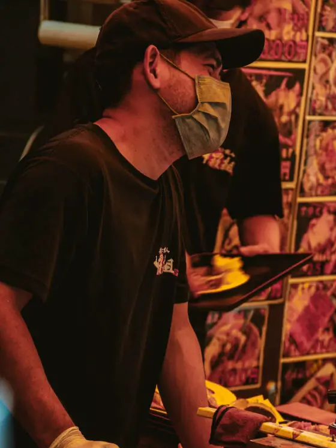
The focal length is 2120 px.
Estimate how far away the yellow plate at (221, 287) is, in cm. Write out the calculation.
Endpoints: (196, 295), (249, 276)
True span ~ 10.1 cm
Span in pixels = sqrt((249 - 196)**2 + (295 - 276)**2) = 56 px
Depth = focal length * true span / span in pixels = 2120 * 10.1 / 56 = 382.4 cm
